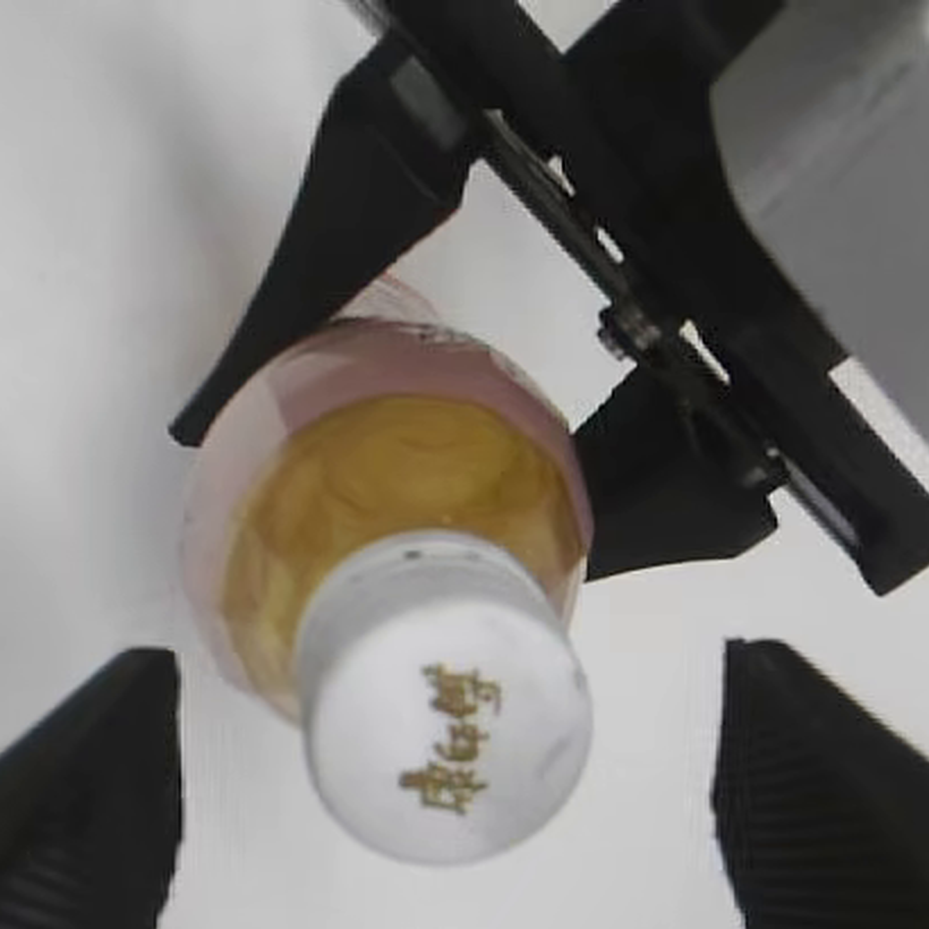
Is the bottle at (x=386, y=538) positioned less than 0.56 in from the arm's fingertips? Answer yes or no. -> no
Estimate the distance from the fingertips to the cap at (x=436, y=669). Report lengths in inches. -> 0.4
